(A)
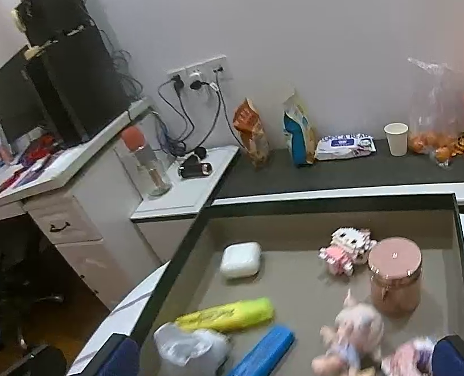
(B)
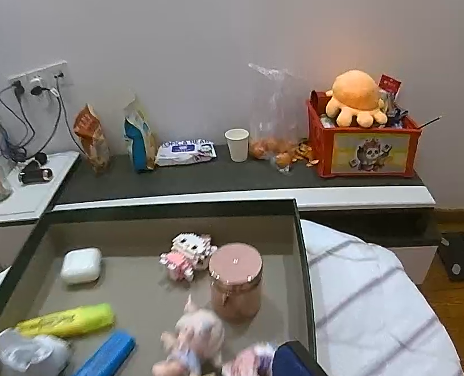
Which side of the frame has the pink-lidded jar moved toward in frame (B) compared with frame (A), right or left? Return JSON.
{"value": "left"}
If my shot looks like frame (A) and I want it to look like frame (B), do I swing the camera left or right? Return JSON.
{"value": "right"}
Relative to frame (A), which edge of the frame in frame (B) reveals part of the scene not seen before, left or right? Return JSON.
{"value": "right"}
